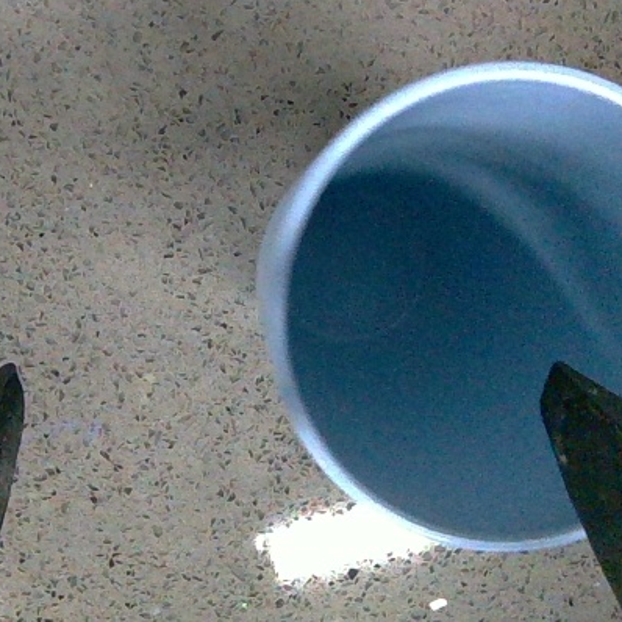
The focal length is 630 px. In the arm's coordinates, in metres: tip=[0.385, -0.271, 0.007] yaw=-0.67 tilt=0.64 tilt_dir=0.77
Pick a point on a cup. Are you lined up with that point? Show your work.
Cup: at (511, 219)
Spot straight below the gripper: (273, 387)
Gap right in the picture ≈ 0.067 m
Gap up in the picture ≈ 0.036 m
Picture right, in the arm's axes = (cos(yaw), sin(yaw)) = (cos(-0.67), sin(-0.67)) = (0.784, -0.621)
Picture up, in the arm's axes = (-sin(yaw), cos(yaw)) = (0.621, 0.784)
Move = gap right × picture right + gap up × picture up = 0.067 × (0.784, -0.621) + 0.036 × (0.621, 0.784) = (0.075, -0.013) m
New position = tip + move = (0.385, -0.271) + (0.075, -0.013) = (0.460, -0.284) m
Distance to move = √(0.075² + (-0.013)²) = 0.076 m
Lined up (within 0.02 m)? 0.076 ≥ 0.02, so no
